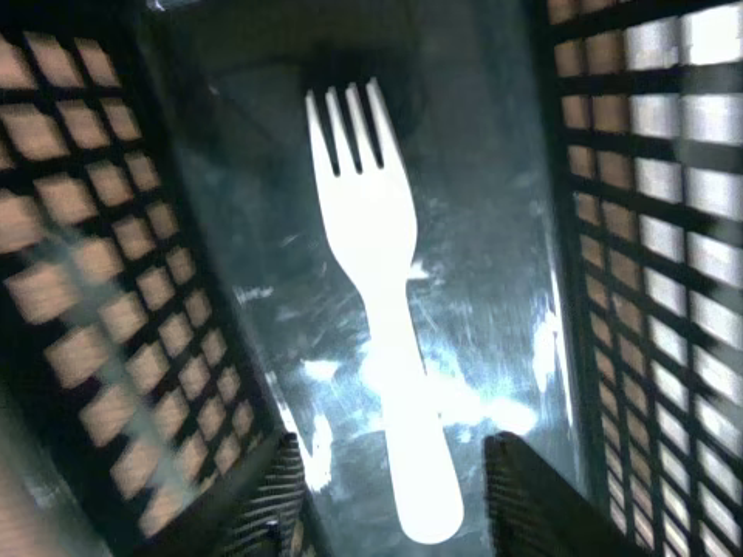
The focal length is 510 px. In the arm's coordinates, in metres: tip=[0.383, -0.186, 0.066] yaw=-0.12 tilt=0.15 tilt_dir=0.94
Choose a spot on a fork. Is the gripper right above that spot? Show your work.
Fork: at (366, 198)
Going straight down, the gripper lands at: (365, 319)
Error right in the picture ≈ -0.001 m
Error up in the picture ≈ 0.040 m
Picture right, in the arm's axes = (cos(yaw), sin(yaw)) = (cos(-0.12), sin(-0.12)) = (0.993, -0.120)
Picture up, in the arm's axes = (-sin(yaw), cos(yaw)) = (0.120, 0.993)
Move = error right × picture right + error up × picture up = -0.001 × (0.993, -0.120) + 0.040 × (0.120, 0.993) = (0.004, 0.040) m
Target = tip + move = (0.383, -0.186) + (0.004, 0.040) = (0.387, -0.146) m
Length of the move = √(0.004² + 0.040²) = 0.040 m
Lined up (within 0.02 m)? 0.040 ≥ 0.02, so no
